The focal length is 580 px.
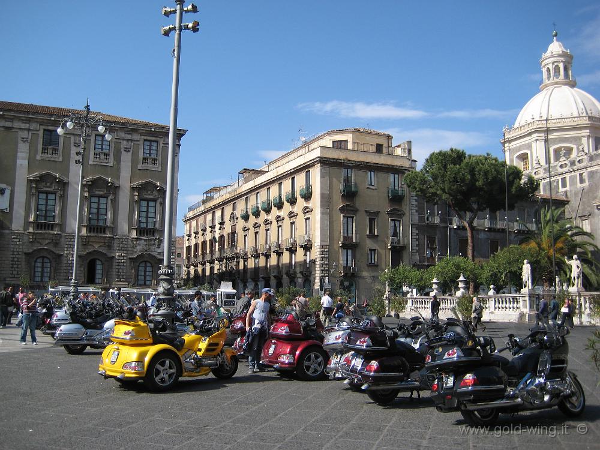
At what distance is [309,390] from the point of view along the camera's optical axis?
936 centimetres

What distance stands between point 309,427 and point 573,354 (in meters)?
9.30

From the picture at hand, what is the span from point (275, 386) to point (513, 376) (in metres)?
4.09

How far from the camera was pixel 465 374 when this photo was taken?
6.61m

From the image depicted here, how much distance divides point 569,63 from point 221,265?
54.9 metres

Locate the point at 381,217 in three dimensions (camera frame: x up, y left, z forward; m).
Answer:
(0.61, -6.62, 46.78)

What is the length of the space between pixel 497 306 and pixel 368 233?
670 inches

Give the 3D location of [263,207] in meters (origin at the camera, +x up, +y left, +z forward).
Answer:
(1.55, 3.35, 52.53)

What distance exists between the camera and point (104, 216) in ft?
118

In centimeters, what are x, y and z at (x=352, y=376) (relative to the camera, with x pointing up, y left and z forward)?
(-211, -73, 807)

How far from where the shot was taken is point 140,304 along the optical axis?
2219 centimetres

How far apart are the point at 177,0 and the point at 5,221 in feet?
77.5

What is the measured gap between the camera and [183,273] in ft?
243

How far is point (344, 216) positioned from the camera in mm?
45344

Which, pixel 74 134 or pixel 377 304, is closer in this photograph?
pixel 377 304

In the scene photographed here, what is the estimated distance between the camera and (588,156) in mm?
59562

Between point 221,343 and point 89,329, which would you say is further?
point 89,329

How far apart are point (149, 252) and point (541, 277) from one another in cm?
2861

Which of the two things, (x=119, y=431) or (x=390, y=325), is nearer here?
(x=119, y=431)

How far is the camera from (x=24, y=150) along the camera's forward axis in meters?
35.0

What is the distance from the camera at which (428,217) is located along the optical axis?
49062mm

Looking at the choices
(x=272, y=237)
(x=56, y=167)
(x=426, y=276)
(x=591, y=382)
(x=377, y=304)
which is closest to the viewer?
(x=591, y=382)

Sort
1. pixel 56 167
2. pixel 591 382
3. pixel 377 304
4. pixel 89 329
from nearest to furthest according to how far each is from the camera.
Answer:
pixel 591 382 → pixel 89 329 → pixel 377 304 → pixel 56 167
